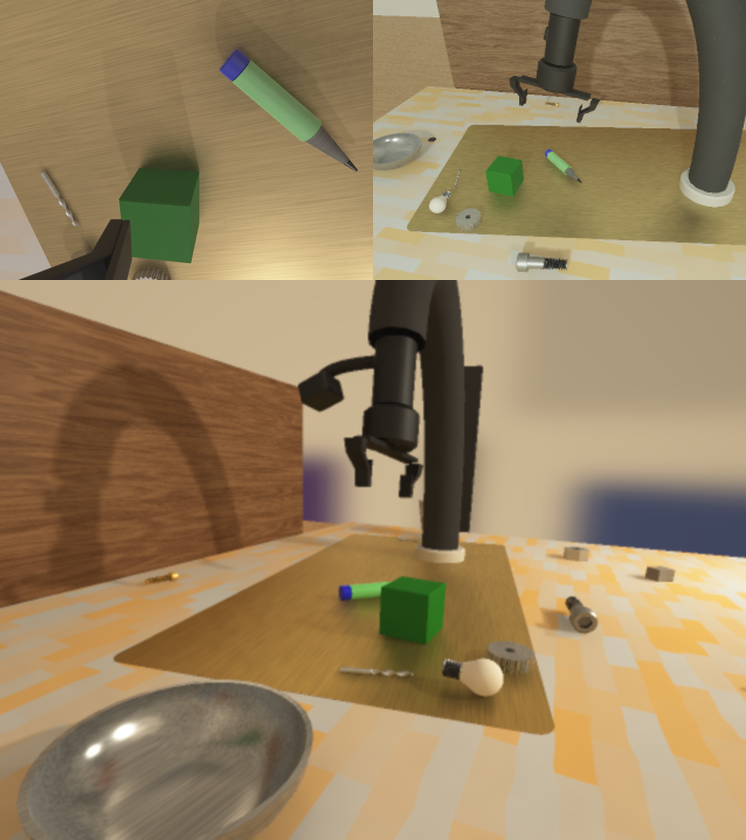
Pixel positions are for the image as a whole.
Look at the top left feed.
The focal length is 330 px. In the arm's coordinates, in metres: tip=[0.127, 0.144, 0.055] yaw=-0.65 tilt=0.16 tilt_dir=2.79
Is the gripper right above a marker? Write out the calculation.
Marker: at (281, 105)
Going straight down, the gripper lands at: (259, 120)
Offset right in the picture ~ 0.011 m
Offset up in the picture ~ 0.017 m
Picture right, in the arm's axes = (cos(yaw), sin(yaw)) = (cos(-0.65), sin(-0.65)) = (0.796, -0.605)
Picture up, in the arm's axes = (-sin(yaw), cos(yaw)) = (0.605, 0.796)
Move = offset right * picture right + offset up * picture up = 0.011 * (0.796, -0.605) + 0.017 * (0.605, 0.796) = (0.019, 0.007) m
Goal = tip + move = (0.127, 0.144) + (0.019, 0.007) = (0.146, 0.151) m
Distance to move = sqrt(0.019**2 + 0.007**2) = 0.02025 m
Lined up (within 0.02 m)? 0.02025 >= 0.02, so no
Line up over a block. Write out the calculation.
Block: at (163, 213)
Going straight down, the gripper lands at: (259, 120)
Offset right in the picture ~ -0.060 m
Offset up in the picture ~ -0.053 m
Picture right, in the arm's axes = (cos(yaw), sin(yaw)) = (cos(-0.65), sin(-0.65)) = (0.796, -0.605)
Picture up, in the arm's axes = (-sin(yaw), cos(yaw)) = (0.605, 0.796)
Move = offset right * picture right + offset up * picture up = -0.060 * (0.796, -0.605) + (-0.053) * (0.605, 0.796) = (-0.080, -0.006) m
Goal = tip + move = (0.127, 0.144) + (-0.080, -0.006) = (0.047, 0.138) m
Distance to move = sqrt((-0.080)**2 + (-0.006)**2) = 0.080 m
Lined up before the move (within 0.02 m)? 0.080 >= 0.02, so no
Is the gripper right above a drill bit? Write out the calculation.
Drill bit: at (57, 195)
Going straight down, the gripper lands at: (259, 120)
Offset right in the picture ~ -0.164 m
Offset up in the picture ~ -0.078 m
Picture right, in the arm's axes = (cos(yaw), sin(yaw)) = (cos(-0.65), sin(-0.65)) = (0.796, -0.605)
Picture up, in the arm's axes = (-sin(yaw), cos(yaw)) = (0.605, 0.796)
Move = offset right * picture right + offset up * picture up = -0.164 * (0.796, -0.605) + (-0.078) * (0.605, 0.796) = (-0.178, 0.037) m
Goal = tip + move = (0.127, 0.144) + (-0.178, 0.037) = (-0.051, 0.181) m
Distance to move = sqrt((-0.178)**2 + 0.037**2) = 0.182 m
Lined up (within 0.02 m)? 0.182 >= 0.02, so no
